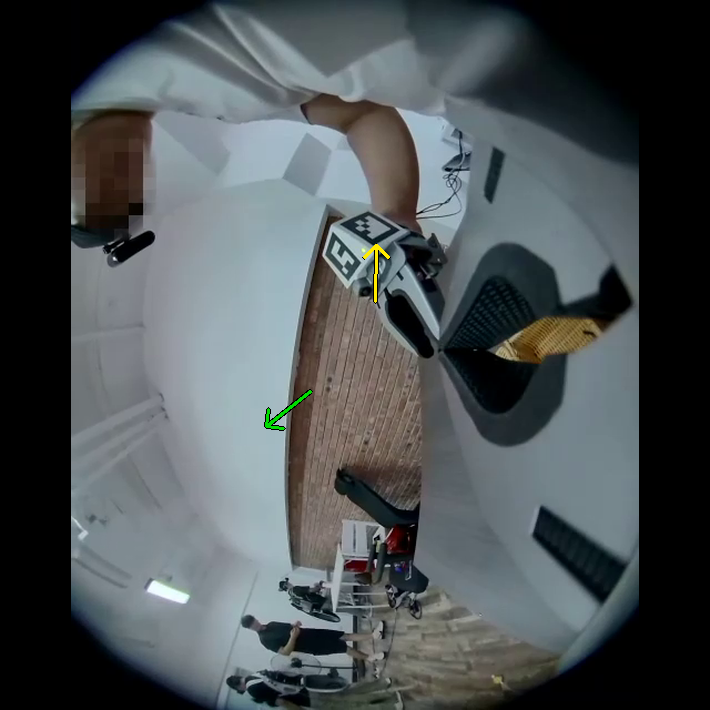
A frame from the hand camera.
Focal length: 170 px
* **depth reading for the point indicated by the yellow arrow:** 15.8 cm
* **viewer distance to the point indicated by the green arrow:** 106.1 cm
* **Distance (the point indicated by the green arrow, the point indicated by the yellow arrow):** 128.7 cm
